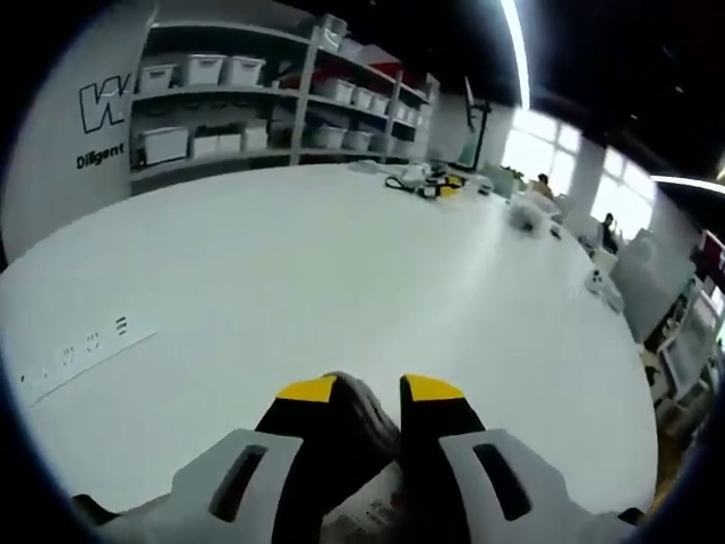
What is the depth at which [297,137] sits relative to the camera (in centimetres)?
204.7

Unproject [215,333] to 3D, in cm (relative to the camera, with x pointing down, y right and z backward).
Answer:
(5.2, -12.5, -16.6)

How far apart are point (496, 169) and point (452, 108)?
3.497 m

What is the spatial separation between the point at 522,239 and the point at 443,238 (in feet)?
1.038

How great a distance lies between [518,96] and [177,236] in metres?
6.046

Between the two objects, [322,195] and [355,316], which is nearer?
[355,316]

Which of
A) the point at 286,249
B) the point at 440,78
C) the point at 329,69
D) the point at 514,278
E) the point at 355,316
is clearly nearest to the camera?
the point at 355,316

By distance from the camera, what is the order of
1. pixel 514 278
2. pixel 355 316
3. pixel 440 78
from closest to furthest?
pixel 355 316 < pixel 514 278 < pixel 440 78

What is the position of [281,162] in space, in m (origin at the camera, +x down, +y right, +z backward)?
(-1.346, -1.059, -2.639)

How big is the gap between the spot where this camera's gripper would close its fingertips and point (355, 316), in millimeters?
94

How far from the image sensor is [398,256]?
335 millimetres

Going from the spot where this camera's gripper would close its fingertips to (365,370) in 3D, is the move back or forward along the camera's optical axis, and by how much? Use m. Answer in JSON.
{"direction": "forward", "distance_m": 0.046}

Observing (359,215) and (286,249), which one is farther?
(359,215)

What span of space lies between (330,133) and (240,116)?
113.7cm

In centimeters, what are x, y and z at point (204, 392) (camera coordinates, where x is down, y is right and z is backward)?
(8.3, -11.1, -12.1)

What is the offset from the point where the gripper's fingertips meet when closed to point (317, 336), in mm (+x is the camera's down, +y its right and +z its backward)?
(3, -38, -66)

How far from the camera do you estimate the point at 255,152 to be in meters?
1.945

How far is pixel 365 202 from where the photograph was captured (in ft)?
1.793

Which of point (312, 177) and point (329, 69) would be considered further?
point (329, 69)

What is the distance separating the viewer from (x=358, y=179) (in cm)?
78.6

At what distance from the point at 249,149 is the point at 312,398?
2574mm

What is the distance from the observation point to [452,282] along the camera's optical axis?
299 millimetres

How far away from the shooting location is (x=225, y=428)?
0.346 ft

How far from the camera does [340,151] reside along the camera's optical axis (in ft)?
9.055

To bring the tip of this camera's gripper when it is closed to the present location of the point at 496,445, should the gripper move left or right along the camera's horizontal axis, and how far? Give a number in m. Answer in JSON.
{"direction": "right", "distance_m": 0.042}

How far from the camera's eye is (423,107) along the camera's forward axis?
4.074 metres

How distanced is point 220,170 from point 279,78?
53.98 inches
